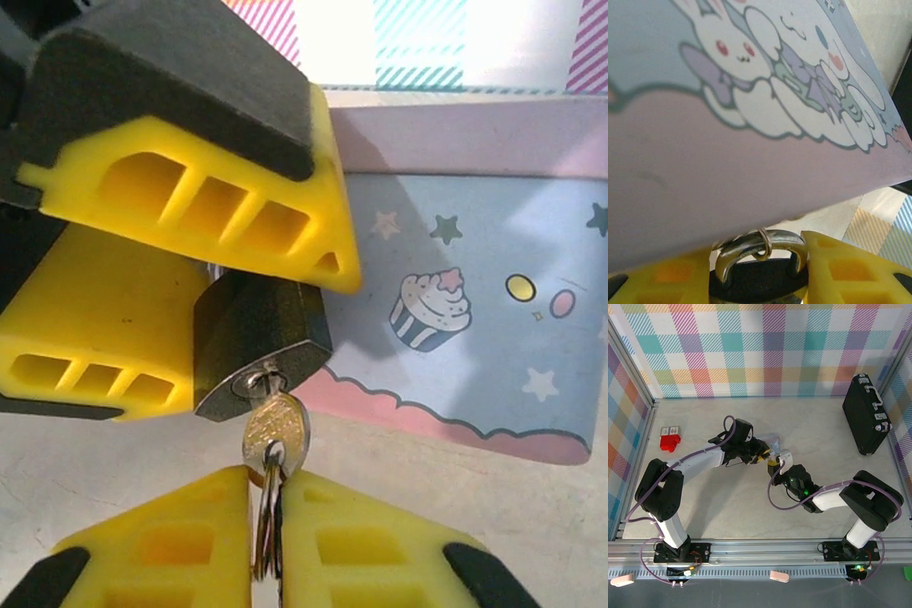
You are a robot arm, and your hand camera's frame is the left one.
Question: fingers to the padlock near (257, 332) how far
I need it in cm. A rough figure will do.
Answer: 3

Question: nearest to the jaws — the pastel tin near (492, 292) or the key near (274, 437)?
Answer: key

